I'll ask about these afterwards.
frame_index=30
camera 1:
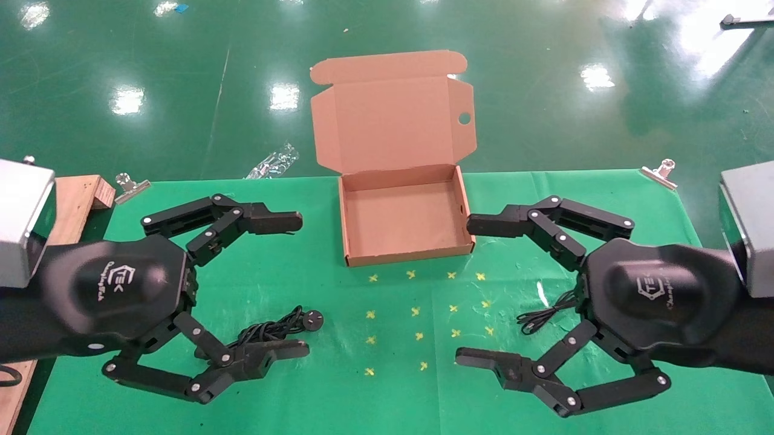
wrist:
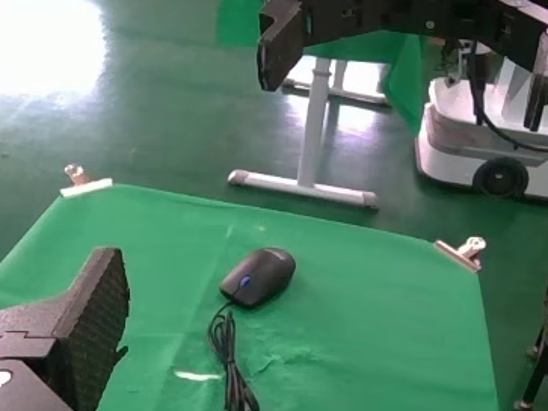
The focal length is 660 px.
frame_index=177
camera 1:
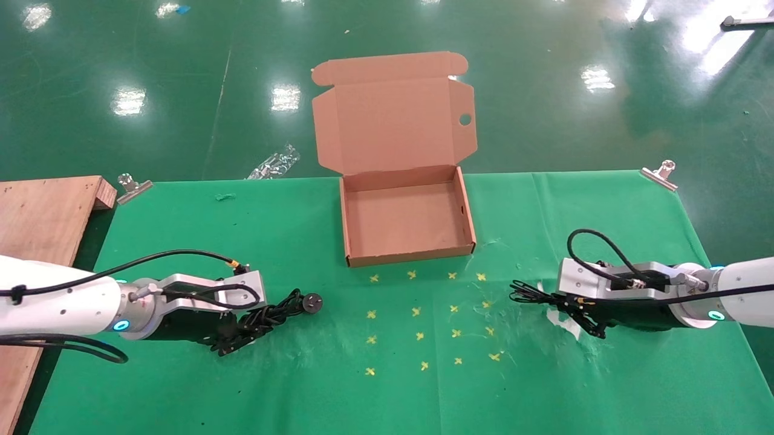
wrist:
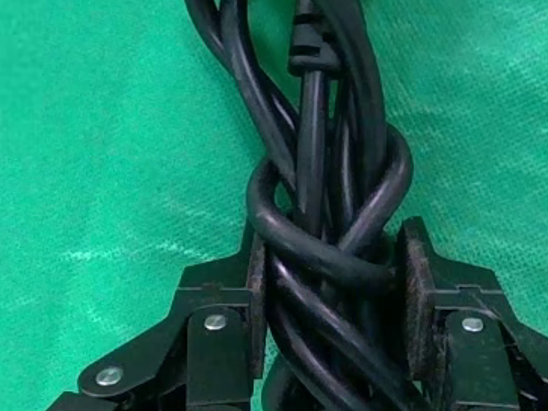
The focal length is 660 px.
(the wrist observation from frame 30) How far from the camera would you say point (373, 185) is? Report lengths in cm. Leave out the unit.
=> 258.5
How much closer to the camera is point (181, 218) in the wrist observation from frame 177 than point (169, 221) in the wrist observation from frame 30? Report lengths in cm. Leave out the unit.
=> 79.0
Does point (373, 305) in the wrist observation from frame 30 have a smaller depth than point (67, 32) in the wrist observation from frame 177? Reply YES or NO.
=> NO
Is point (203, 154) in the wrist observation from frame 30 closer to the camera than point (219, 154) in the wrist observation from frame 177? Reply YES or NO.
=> NO
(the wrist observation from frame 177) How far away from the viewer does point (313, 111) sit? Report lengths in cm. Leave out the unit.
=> 14.1
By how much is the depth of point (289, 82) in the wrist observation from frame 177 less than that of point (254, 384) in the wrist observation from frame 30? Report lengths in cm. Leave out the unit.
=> 53.5
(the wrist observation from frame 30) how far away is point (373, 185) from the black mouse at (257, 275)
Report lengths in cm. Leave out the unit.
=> 181.5
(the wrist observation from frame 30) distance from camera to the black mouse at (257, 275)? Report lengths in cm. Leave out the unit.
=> 82.5
